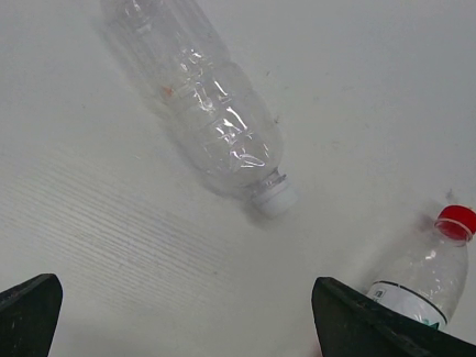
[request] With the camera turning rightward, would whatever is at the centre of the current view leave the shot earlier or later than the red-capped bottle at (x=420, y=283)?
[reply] earlier
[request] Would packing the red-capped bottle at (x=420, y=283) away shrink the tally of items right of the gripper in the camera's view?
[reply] yes
